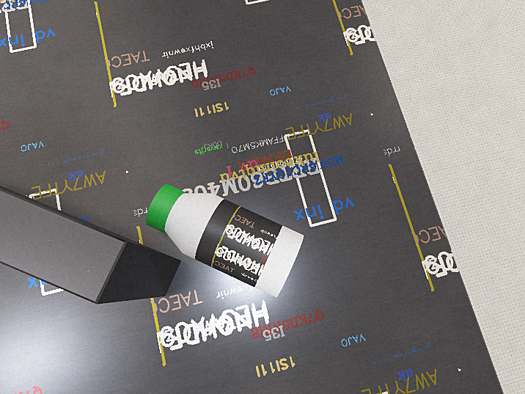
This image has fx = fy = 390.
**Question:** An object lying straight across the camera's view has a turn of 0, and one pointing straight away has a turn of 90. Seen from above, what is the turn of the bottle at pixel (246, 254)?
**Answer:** 25°

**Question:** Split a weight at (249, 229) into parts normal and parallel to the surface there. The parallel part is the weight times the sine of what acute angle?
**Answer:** 22°

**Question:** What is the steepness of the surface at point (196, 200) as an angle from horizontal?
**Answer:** 42°

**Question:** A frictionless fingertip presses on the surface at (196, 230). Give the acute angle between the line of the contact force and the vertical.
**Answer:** 16°

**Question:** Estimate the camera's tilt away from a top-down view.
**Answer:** 13°

